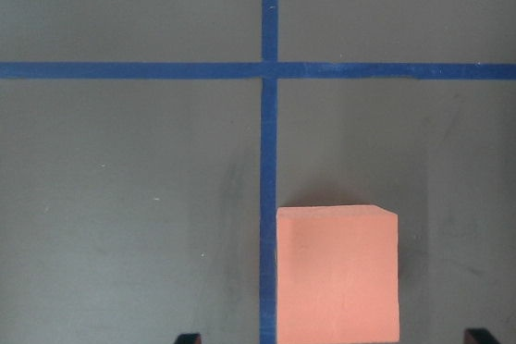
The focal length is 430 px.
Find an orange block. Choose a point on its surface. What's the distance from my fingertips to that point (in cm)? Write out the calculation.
Where the fingertips would meet: at (329, 340), depth ≈ 16.0 cm
Orange block: at (337, 279), depth ≈ 20.8 cm
Forward = object depth - fingertip depth = 20.8 - 16.0 = 4.8 cm
Right of the fingertips ≈ 0.8 cm
Down from the fingertips ≈ -1.3 cm
Total distance = sqrt(forward^2 + right^2 + down^2) = sqrt(4.8^2 + 0.8^2 + (-1.3)^2) = 5.0 cm
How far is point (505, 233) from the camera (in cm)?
26.7
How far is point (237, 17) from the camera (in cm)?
25.7
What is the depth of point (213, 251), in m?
0.264
